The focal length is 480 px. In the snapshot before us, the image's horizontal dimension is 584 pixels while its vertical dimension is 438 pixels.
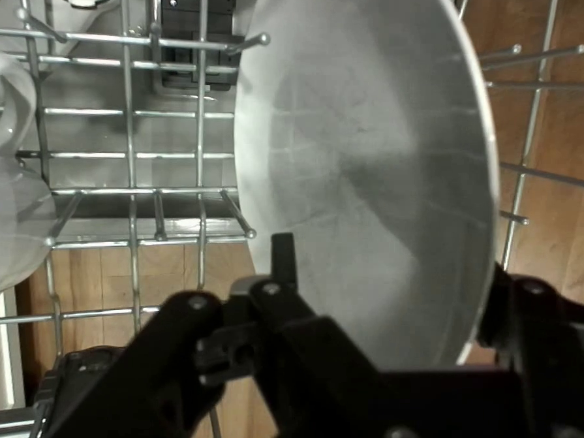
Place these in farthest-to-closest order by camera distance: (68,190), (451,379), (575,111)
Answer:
(575,111) → (68,190) → (451,379)

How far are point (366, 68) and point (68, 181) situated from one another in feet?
0.672

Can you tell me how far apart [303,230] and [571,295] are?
119.8 cm

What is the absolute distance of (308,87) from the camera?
228 mm

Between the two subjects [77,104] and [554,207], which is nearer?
[77,104]

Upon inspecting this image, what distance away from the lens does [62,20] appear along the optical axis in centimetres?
27.9

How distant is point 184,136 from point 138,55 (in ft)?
0.186

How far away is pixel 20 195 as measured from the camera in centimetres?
21.8

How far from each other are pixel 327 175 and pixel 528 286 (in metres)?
0.121

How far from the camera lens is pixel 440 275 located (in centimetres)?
17.2

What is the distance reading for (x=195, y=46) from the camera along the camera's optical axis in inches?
10.04

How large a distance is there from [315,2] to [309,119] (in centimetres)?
5.3

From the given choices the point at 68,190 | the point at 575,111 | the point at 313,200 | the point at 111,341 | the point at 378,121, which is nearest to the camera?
the point at 378,121

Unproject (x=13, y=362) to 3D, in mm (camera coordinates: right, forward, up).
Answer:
(-433, 741, -223)

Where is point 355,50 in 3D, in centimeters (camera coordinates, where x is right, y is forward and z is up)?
(2.6, 19.5, 6.9)

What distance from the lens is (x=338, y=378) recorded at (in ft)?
0.278

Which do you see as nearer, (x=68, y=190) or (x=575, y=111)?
(x=68, y=190)

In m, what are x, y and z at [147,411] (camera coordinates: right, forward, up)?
(-0.025, 0.083, -0.033)

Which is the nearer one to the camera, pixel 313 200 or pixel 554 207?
pixel 313 200

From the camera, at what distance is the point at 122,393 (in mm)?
87

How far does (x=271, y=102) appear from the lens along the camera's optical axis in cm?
25.3

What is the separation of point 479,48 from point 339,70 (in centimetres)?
89.7

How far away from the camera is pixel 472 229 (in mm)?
152
